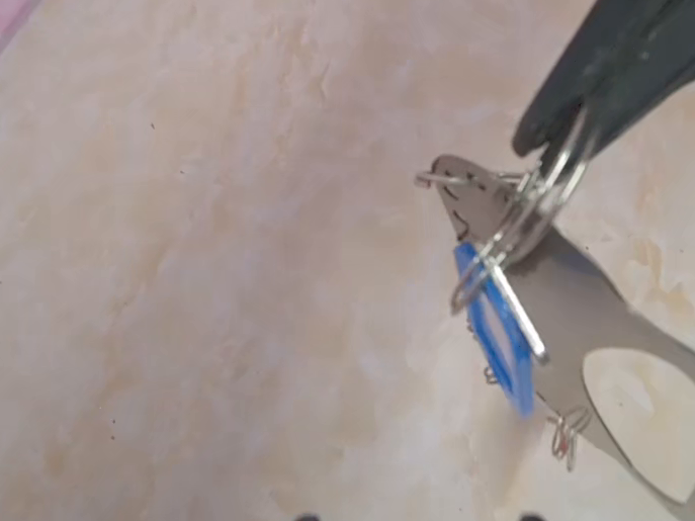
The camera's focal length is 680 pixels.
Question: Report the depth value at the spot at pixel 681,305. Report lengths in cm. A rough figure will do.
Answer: around 32 cm

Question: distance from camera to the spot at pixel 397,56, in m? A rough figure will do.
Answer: around 0.43 m

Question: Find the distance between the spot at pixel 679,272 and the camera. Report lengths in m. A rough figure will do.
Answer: around 0.33 m

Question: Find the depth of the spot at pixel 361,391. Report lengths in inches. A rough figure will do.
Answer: around 14 in

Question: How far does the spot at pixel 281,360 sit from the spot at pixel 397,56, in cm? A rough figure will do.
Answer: around 19 cm

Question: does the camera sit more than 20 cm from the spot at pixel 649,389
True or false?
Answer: true

